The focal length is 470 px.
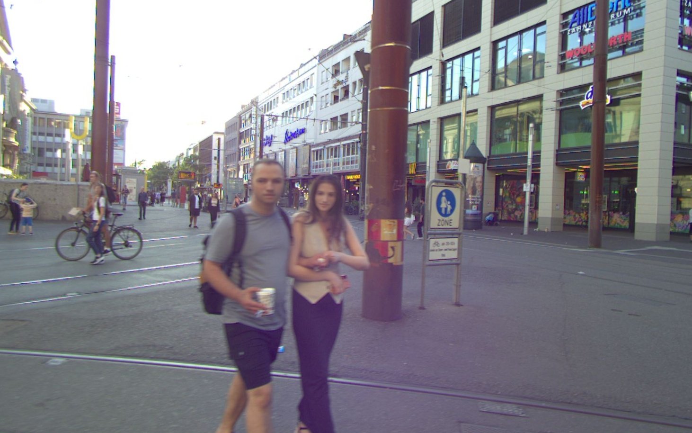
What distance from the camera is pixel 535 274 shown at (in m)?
10.3

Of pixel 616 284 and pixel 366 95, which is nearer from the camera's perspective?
pixel 366 95

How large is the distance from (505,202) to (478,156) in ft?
31.9

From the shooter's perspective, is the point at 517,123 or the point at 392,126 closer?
the point at 392,126

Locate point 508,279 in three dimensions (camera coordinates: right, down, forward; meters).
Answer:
(3.14, 1.17, 9.37)

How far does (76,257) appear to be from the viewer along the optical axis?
369 inches

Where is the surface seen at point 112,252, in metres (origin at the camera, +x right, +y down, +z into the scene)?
(-4.96, 0.73, 9.60)

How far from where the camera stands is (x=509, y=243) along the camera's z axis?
18.1 metres

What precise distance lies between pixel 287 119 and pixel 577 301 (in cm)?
6604

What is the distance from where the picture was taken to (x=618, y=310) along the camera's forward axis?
23.7ft

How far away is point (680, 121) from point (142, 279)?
30.6m

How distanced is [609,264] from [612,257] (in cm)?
191

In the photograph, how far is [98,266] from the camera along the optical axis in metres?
8.61

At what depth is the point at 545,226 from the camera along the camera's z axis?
2880 cm

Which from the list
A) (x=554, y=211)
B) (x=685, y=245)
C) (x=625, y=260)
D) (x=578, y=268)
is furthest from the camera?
(x=554, y=211)

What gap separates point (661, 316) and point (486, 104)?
2834 centimetres

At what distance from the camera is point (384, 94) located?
568 centimetres

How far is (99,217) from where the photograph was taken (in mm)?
9393

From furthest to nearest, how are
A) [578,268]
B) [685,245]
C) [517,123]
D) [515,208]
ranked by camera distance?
[517,123] > [515,208] > [685,245] > [578,268]

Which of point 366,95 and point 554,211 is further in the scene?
point 554,211

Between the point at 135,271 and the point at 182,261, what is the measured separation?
1.48 meters

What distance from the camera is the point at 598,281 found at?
32.6 ft

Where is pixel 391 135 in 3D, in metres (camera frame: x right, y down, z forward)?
(0.54, -0.94, 5.67)
